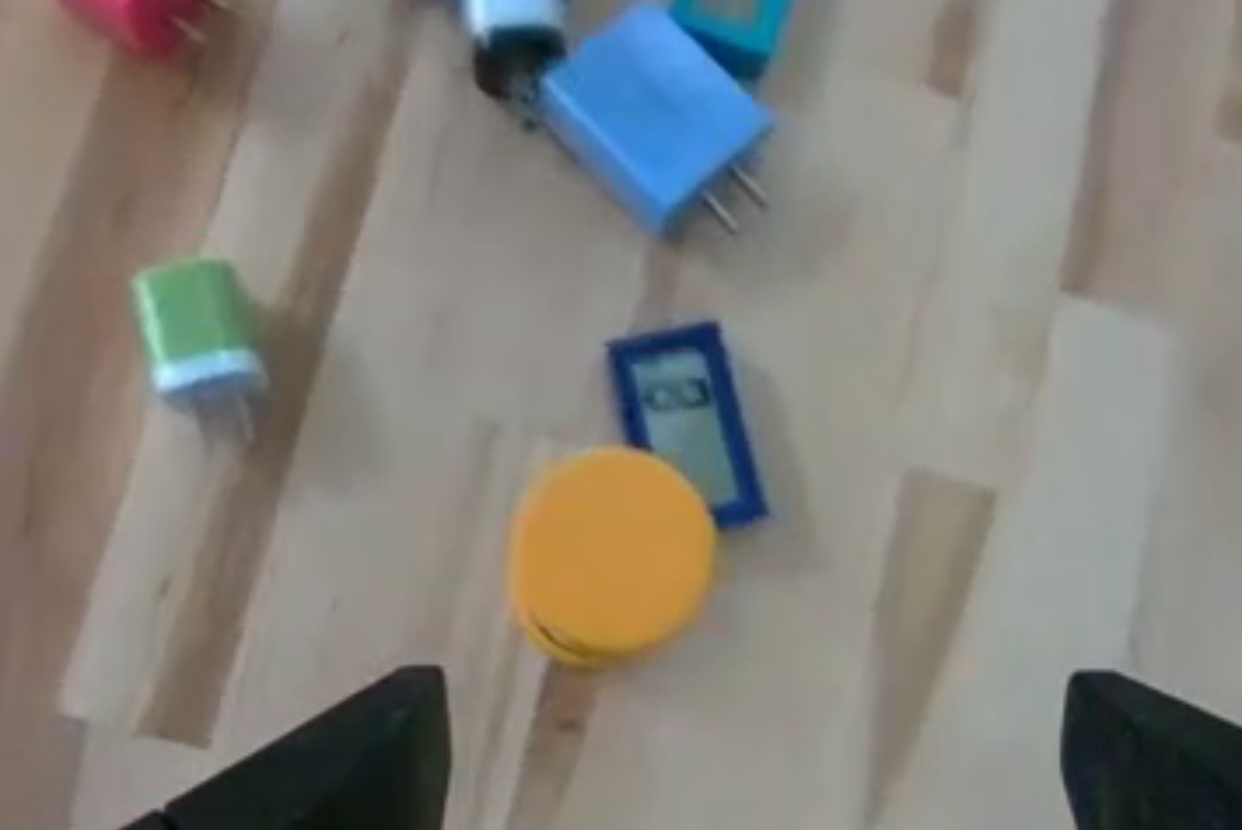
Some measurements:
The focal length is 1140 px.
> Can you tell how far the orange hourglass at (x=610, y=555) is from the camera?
I'd estimate 0.243 m.
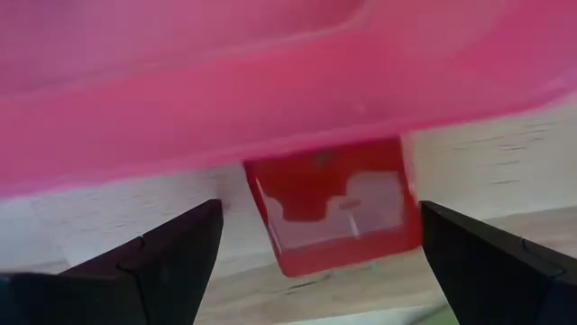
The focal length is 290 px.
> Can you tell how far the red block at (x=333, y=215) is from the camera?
I'd estimate 0.086 m.
